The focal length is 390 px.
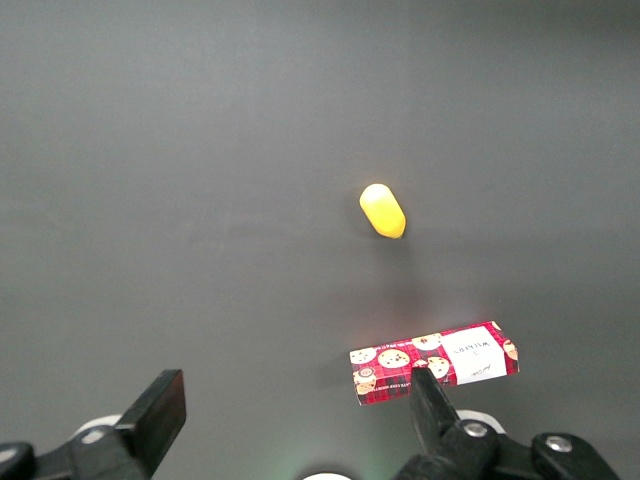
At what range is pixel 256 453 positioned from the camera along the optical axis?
681 mm

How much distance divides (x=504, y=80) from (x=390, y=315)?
38.0 centimetres

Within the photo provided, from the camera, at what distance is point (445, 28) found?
1.711 ft

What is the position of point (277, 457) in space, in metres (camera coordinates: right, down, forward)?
(-0.080, 0.376, 0.684)

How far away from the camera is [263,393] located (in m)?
0.650

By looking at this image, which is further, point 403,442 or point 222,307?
point 403,442

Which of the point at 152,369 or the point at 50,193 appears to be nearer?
the point at 50,193

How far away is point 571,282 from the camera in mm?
605

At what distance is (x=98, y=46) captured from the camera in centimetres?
53.0

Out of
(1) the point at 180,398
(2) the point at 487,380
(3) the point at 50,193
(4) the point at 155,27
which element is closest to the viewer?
(1) the point at 180,398

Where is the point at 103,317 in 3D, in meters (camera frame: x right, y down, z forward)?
(-0.351, 0.116, 0.617)

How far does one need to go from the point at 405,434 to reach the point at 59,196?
68.9cm

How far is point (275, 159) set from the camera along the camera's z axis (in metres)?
0.563

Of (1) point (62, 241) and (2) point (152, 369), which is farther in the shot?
(2) point (152, 369)

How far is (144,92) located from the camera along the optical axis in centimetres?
54.2

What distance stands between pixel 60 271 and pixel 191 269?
0.204 metres

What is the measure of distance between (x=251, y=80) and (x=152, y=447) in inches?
20.27

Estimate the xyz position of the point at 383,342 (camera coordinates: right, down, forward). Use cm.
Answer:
(9.8, 15.7, 62.5)

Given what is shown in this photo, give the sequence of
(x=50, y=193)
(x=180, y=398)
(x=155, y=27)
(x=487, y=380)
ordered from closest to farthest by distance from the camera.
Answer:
1. (x=180, y=398)
2. (x=155, y=27)
3. (x=50, y=193)
4. (x=487, y=380)

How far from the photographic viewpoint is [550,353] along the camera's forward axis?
63.1 centimetres

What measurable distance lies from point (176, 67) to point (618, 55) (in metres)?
0.610

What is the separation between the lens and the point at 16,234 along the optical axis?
58.5cm

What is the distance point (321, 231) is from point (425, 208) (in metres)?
0.159
